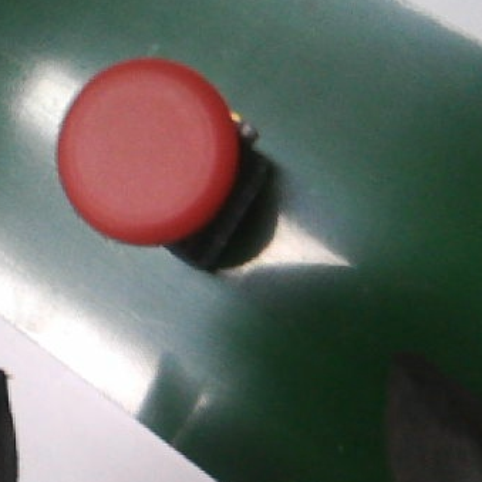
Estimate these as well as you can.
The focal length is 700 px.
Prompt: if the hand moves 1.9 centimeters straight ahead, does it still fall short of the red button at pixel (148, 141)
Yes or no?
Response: Yes.

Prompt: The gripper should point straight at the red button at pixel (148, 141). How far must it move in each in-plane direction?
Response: Left 1.2 centimeters; up 3.7 centimeters.

